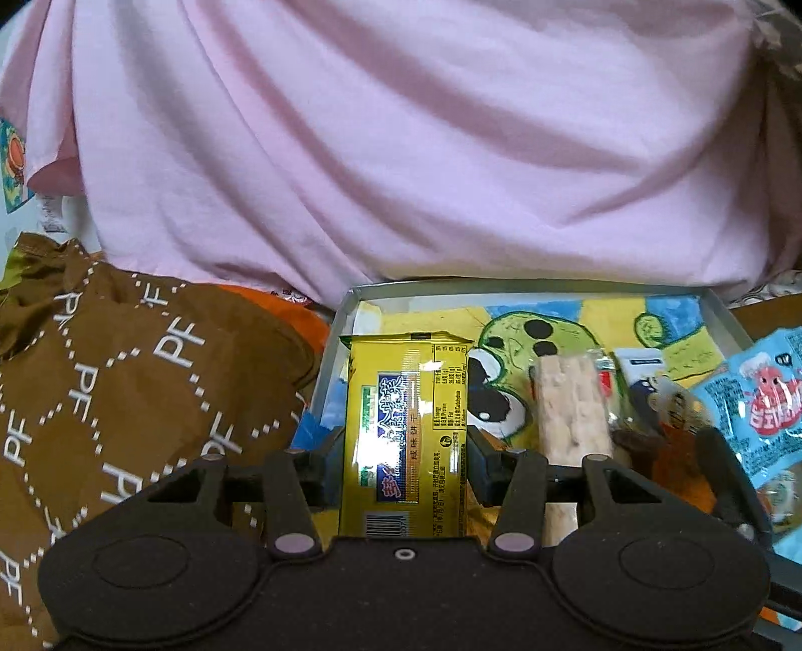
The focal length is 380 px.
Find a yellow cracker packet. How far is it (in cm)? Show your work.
Pixel: (406, 436)
Edge pixels: (346, 433), (465, 435)
Size in the image = sqrt((465 - 346)**2 + (435 - 433)**2) = 119 px
Actual size ~ 4.4 cm
Distance = focal length * actual size / size in the image = 380 * 4.4 / 119 = 14.1 cm
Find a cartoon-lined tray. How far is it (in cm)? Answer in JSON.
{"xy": [722, 313], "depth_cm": 25.3}
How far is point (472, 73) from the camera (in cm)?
23.3
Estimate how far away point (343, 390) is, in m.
0.257
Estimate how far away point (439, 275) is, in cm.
30.4
